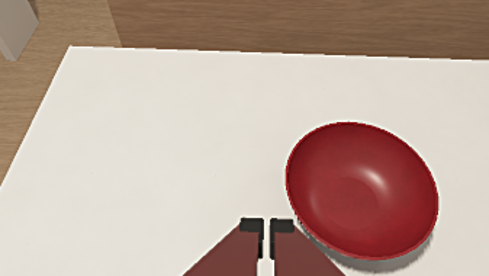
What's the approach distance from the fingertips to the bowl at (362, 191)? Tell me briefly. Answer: 12.7 inches more.
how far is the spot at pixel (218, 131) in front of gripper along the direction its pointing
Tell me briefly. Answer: 15.2 inches.
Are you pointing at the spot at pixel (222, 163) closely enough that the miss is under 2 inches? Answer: No.
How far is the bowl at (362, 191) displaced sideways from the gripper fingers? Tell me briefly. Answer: Roughly 4.9 inches right.
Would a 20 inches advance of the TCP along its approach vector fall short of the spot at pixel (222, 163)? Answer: No.
